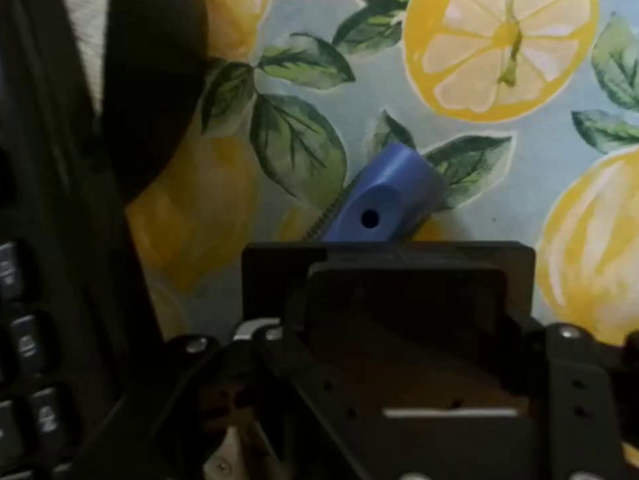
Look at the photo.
Distance of point (636,167) from the lens? Tell me briefly.

About 20.3 cm.

What is the depth value of point (283,365)? Tell me briefly.

About 10.8 cm from the camera.

what's the real distance point (283,365) to point (492,331)
Tell me briefly.

Estimated: 6.5 cm.

